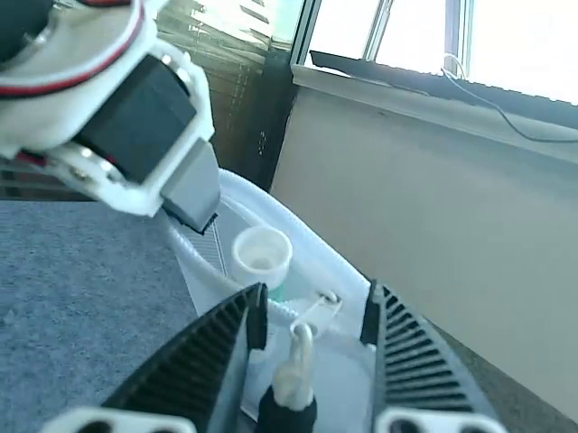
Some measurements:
Please report how much more distance separates the camera from the pale wall at pixel x=433, y=198 than from the spot at x=528, y=193.
Answer:
0.084 m
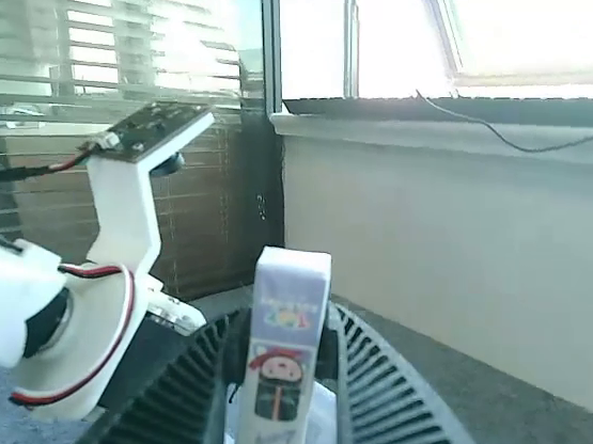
Please report how much more distance separates the camera from the spot at x=565, y=34 than from the eraser at pixel x=287, y=369.
Answer:
0.727 m
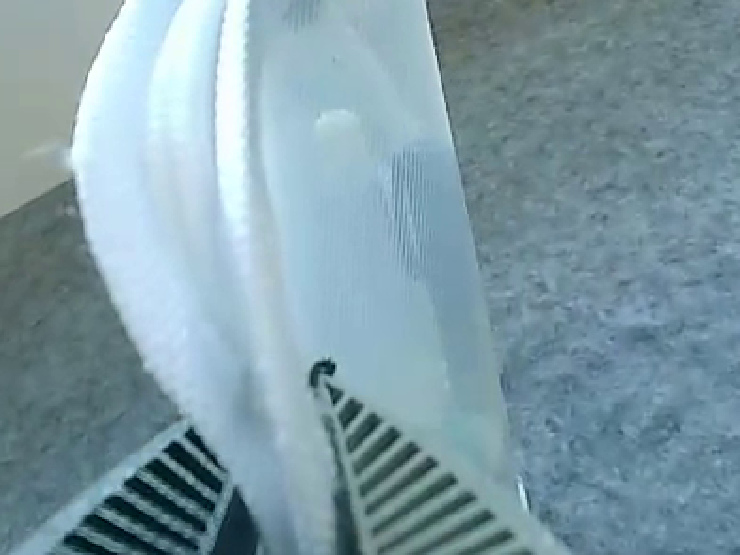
Please report how much more distance separates the camera from the spot at x=650, y=497 than from the spot at x=174, y=516.
Answer:
0.342 m
